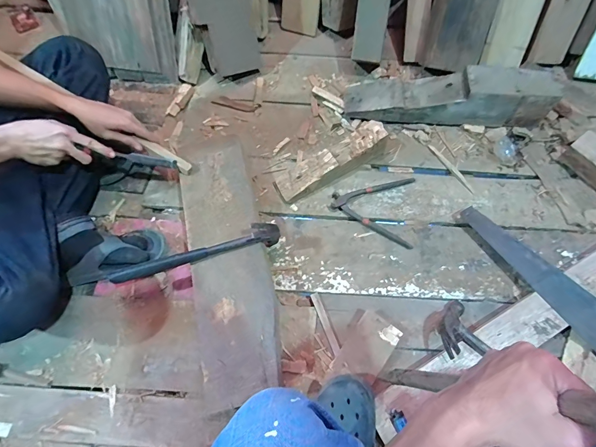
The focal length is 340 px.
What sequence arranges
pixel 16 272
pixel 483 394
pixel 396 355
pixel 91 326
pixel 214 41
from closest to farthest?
pixel 483 394 < pixel 16 272 < pixel 396 355 < pixel 91 326 < pixel 214 41

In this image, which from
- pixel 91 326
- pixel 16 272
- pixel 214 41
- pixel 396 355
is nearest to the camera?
pixel 16 272

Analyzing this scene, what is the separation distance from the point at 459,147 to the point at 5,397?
3.746ft

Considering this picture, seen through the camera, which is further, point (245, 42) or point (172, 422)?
point (245, 42)

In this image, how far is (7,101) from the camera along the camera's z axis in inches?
29.12

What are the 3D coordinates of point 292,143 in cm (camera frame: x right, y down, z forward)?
(-0.8, -21.5, 90.7)

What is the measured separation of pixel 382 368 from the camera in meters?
0.639

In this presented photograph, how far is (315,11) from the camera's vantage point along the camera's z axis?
3.372 feet

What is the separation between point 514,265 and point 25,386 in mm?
1028

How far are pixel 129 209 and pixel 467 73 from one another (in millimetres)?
909

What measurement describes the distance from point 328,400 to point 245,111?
2.462 feet

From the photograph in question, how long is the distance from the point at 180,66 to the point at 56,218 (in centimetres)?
51.8

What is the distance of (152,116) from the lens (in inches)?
38.99

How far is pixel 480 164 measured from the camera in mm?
829

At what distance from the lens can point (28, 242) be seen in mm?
648

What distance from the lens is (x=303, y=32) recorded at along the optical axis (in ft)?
3.520

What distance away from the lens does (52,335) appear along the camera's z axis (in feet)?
2.544

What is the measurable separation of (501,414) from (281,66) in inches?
40.52

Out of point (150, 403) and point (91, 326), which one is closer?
point (150, 403)

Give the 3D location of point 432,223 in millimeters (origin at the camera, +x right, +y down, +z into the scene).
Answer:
(328, -1, 777)

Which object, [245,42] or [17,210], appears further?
[245,42]

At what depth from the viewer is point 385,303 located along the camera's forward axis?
71.7cm

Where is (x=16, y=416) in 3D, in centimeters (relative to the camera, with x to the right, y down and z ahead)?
(-52.9, 36.8, 70.7)
